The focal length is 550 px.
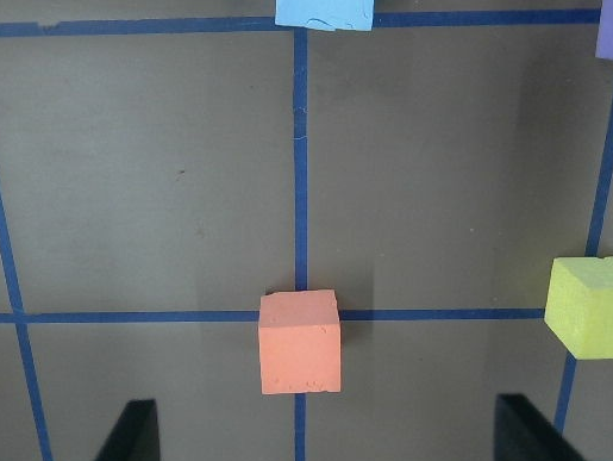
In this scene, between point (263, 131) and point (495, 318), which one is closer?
point (263, 131)

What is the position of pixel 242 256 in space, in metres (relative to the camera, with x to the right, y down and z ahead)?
(-0.053, 0.022, 0.456)

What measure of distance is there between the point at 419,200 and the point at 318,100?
11.3cm

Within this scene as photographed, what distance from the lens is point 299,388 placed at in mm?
429

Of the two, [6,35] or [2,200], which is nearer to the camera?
[6,35]

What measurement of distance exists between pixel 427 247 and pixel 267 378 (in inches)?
6.50

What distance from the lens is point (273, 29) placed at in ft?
1.28

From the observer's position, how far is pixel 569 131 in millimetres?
424

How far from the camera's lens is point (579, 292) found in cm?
42.2

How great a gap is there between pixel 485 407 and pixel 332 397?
0.454ft

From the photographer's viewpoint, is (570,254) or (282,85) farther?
(570,254)

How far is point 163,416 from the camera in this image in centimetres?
51.3

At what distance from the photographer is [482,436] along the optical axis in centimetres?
52.6

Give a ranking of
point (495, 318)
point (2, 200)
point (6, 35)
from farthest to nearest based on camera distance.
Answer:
point (495, 318) → point (2, 200) → point (6, 35)

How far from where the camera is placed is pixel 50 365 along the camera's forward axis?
490 mm

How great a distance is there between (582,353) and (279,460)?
0.938ft

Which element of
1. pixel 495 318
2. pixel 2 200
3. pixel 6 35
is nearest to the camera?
pixel 6 35

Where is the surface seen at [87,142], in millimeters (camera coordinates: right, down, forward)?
(-169, -68, 418)

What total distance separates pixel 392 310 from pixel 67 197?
0.928 ft

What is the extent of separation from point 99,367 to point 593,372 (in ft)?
1.44

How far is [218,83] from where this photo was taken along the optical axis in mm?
405

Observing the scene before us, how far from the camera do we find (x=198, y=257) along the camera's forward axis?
1.494ft

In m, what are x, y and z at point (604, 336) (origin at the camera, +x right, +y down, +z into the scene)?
(0.218, 0.078, 0.418)
